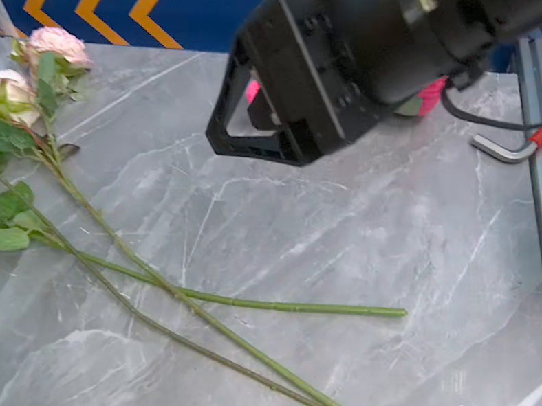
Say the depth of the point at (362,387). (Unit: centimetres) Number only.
32.6
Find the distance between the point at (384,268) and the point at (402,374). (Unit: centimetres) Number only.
8.9
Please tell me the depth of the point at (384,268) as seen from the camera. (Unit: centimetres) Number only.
39.1
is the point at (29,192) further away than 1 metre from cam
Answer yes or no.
no
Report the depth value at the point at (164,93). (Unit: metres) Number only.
0.560
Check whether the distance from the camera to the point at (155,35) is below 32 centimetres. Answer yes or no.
no
